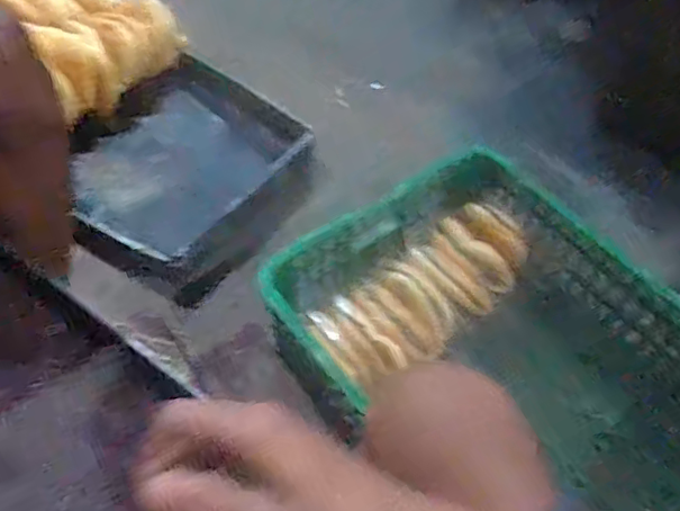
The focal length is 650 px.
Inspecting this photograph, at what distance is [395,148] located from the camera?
1.676 m

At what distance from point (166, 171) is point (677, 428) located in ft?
2.870

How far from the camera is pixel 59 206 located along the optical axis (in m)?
0.792

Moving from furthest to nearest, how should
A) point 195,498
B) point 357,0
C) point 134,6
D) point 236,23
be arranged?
point 236,23 > point 357,0 > point 134,6 > point 195,498

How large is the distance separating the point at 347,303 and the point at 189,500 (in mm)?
614

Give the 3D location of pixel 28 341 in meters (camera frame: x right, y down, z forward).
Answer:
(-0.367, 0.101, 0.762)

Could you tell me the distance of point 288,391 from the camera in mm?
881

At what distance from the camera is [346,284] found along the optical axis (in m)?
0.893

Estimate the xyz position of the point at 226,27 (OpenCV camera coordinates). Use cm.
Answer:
(-37.8, -75.9, 215.8)

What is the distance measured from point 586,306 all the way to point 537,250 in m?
0.103

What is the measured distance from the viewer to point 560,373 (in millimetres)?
921

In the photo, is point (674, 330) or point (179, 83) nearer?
point (674, 330)

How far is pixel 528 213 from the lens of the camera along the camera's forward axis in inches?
36.98

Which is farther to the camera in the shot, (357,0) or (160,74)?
(357,0)

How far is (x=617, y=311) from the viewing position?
34.88 inches

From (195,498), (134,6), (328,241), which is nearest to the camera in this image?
(195,498)

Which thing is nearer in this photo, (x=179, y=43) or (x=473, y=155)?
(x=473, y=155)

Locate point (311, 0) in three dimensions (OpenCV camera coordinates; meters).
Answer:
(-0.081, -0.733, 1.864)

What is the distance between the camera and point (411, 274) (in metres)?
0.916

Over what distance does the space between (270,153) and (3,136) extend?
0.460 metres

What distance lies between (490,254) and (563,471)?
31.5 cm

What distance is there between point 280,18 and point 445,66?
73.8cm

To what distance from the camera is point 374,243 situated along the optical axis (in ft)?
2.998
